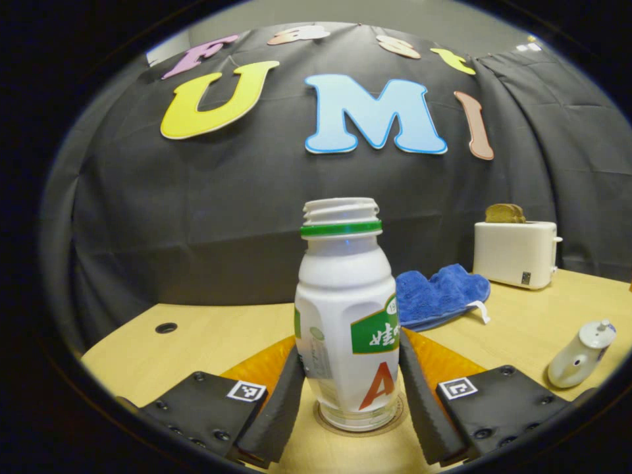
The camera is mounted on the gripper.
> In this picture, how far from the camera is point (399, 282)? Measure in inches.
Roughly 17 in.
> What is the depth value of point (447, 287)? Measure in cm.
Close to 35 cm.
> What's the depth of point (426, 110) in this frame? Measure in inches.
Maybe 17 in.
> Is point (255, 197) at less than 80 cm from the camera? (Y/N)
Y
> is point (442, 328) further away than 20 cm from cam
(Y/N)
Y
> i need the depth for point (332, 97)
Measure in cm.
43 cm.
